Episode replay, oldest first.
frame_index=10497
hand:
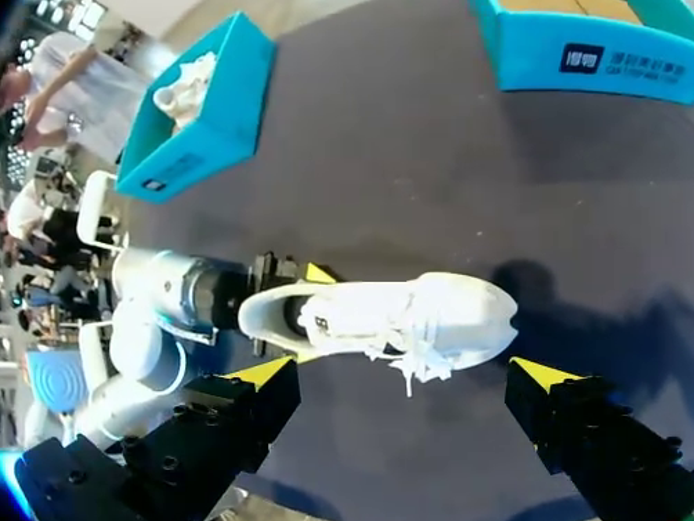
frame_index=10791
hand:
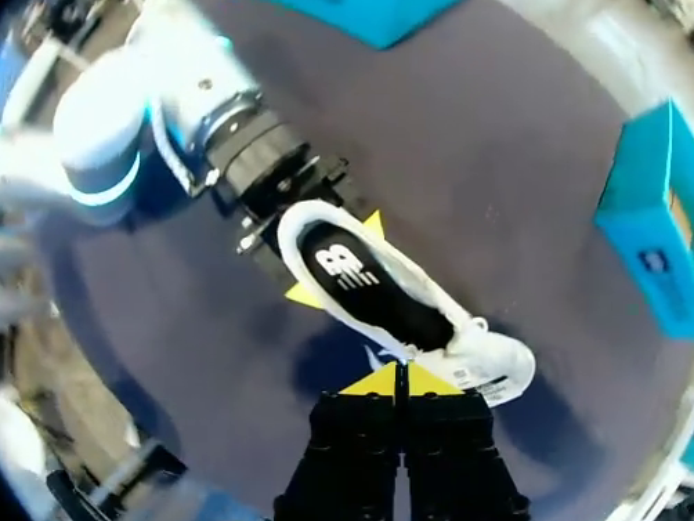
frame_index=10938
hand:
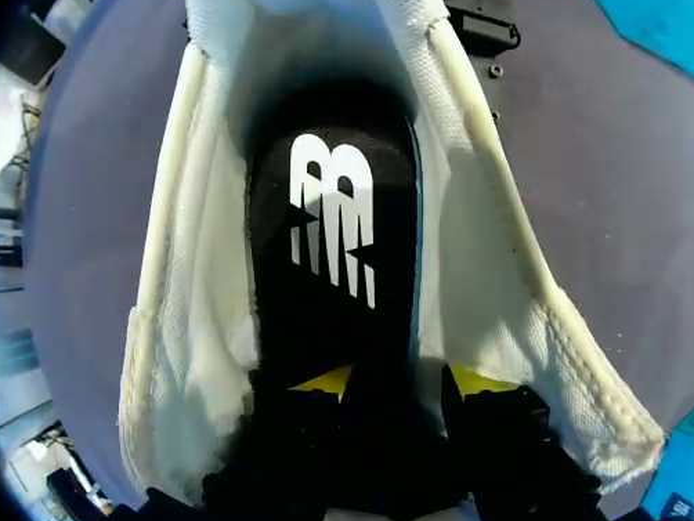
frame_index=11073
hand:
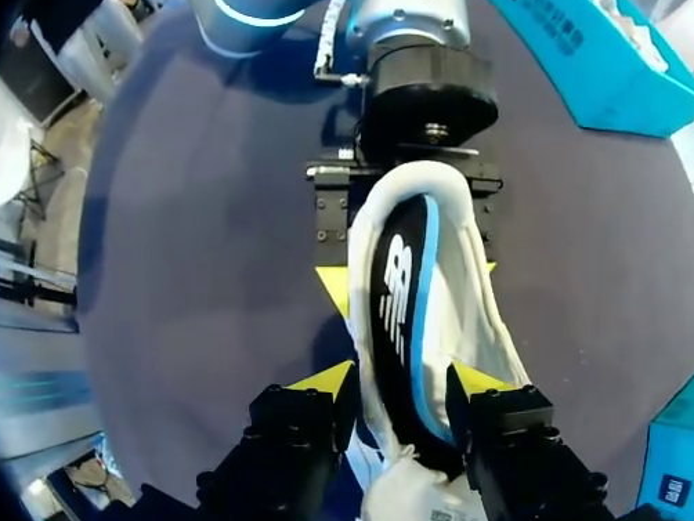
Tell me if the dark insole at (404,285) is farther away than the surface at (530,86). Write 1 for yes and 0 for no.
0
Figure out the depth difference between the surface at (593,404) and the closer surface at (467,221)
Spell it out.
fifty-three millimetres
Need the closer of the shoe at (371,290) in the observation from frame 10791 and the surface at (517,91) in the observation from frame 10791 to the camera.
the shoe at (371,290) in the observation from frame 10791
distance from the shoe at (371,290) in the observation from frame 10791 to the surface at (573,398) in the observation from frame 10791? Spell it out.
three hundred sixty-two millimetres
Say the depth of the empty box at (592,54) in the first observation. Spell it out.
one hundred eighty millimetres
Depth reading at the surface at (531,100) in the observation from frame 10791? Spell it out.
three hundred thirty-four millimetres
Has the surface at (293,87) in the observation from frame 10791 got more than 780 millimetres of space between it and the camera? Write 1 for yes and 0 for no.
0
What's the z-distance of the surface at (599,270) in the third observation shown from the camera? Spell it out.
one hundred twenty-two millimetres
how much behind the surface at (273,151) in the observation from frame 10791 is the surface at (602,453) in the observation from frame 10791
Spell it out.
one hundred two millimetres
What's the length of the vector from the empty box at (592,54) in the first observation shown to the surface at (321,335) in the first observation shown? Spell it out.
four hundred forty-three millimetres
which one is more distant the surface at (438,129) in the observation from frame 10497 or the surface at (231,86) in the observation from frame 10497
the surface at (231,86) in the observation from frame 10497
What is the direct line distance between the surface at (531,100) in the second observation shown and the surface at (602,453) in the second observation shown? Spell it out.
six hundred sixty-nine millimetres
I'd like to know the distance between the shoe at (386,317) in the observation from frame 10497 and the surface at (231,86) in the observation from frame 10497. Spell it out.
four hundred fifty millimetres
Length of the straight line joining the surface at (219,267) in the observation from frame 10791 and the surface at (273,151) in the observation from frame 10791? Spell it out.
one hundred seventy-seven millimetres
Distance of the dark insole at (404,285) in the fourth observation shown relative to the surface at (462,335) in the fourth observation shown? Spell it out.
fifty-eight millimetres
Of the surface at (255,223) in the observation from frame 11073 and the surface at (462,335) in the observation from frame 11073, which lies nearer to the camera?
the surface at (462,335) in the observation from frame 11073
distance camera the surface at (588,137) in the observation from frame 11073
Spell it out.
two hundred forty-seven millimetres
